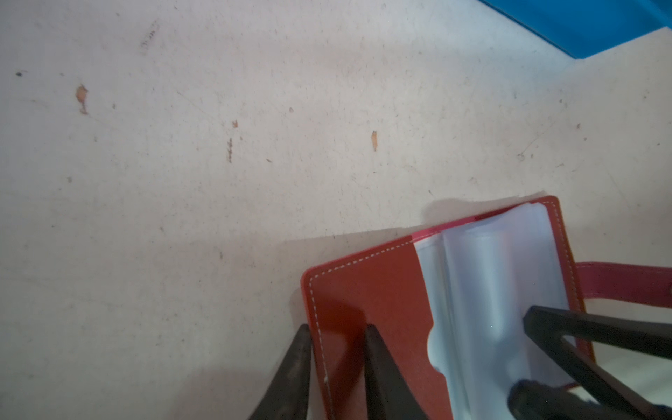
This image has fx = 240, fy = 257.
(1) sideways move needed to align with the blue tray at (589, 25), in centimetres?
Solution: 14.5 centimetres to the right to line up with the blue tray at (589, 25).
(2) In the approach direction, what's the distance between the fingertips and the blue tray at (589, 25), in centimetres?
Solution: I'd say 10.0 centimetres.
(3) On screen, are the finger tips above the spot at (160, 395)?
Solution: Yes.
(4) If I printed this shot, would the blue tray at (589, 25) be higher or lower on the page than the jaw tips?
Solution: The blue tray at (589, 25) is higher in the shot.
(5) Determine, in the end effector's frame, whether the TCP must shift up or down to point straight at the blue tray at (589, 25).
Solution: In the gripper's own frame, the vertical direction toward the blue tray at (589, 25) is up.
